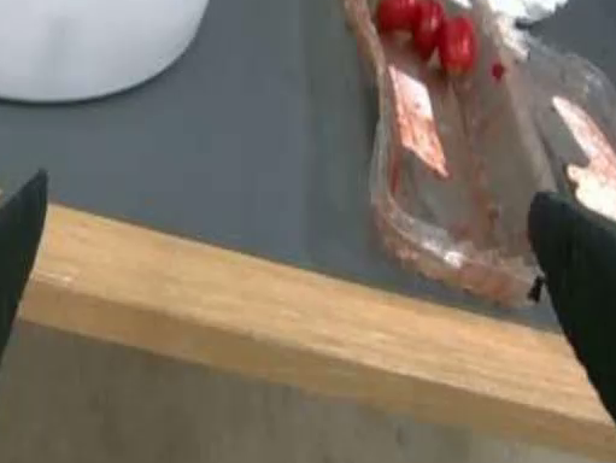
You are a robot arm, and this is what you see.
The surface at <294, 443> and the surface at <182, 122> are 33.1 inches apart.
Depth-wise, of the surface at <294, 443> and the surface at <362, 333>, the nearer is the surface at <362, 333>.
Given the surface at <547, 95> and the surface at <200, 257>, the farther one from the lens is the surface at <547, 95>.
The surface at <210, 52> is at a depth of 12.2 inches.
